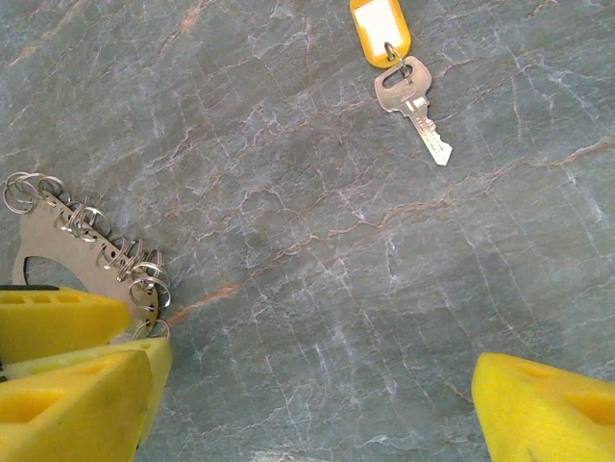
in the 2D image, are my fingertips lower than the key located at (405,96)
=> yes
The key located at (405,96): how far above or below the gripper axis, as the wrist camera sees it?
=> 2.0 inches up
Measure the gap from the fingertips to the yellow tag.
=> roughly 6.2 inches
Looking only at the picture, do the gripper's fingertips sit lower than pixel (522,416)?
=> no
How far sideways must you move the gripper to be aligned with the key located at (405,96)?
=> 1.7 inches right
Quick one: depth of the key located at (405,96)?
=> roughly 6.7 inches
